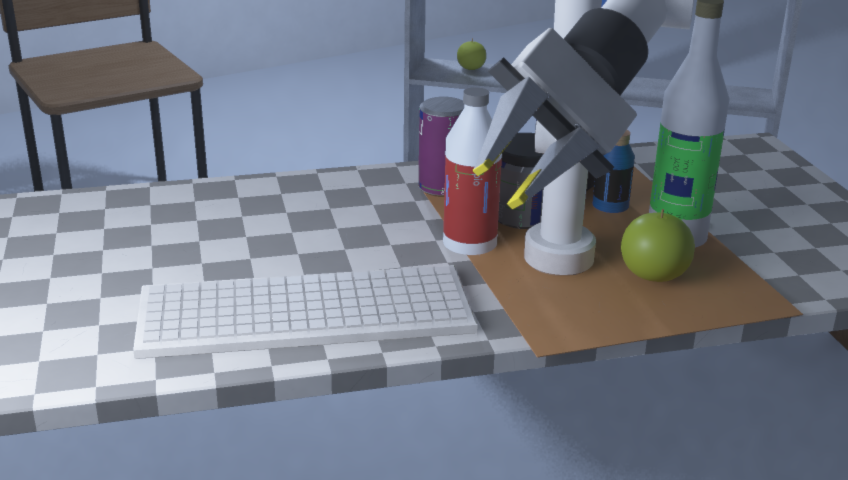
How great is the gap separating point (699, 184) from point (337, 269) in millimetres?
446

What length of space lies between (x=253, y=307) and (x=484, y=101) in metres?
0.352

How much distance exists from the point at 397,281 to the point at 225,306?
7.64 inches

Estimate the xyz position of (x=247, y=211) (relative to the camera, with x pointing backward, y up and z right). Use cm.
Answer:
(-139.9, 3.7, -23.1)

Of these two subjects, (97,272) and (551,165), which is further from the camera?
(97,272)

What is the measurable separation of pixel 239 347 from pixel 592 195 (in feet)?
1.879

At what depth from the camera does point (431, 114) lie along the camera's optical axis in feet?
4.559

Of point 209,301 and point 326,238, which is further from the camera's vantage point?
point 326,238

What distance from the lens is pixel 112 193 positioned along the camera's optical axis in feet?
4.723

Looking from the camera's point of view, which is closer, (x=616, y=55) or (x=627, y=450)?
(x=616, y=55)

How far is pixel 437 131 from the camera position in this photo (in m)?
1.397

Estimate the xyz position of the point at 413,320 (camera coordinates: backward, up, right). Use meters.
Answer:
(-1.139, -0.086, -0.011)

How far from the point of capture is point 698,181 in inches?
50.53

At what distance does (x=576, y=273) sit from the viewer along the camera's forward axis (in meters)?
1.258

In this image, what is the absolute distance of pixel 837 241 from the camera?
4.438ft

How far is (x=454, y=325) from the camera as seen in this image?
1.140 metres

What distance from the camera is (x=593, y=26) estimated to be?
2.792ft

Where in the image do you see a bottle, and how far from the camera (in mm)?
(617, 181), 1389 mm
